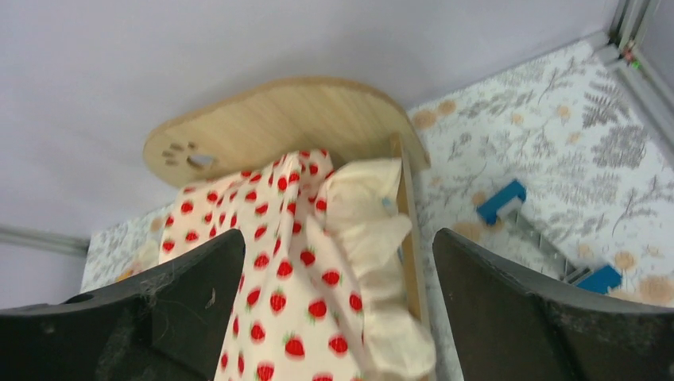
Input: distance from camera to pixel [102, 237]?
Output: 0.831 m.
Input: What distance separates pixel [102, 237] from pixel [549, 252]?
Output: 0.932 m.
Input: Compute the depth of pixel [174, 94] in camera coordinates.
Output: 0.484 m.
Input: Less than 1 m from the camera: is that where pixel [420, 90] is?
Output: Yes.
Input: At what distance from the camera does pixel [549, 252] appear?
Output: 0.408 m.
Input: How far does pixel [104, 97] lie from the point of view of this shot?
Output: 0.468 m.
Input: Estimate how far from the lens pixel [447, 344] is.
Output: 0.431 m.
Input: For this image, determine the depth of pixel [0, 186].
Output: 0.610 m.
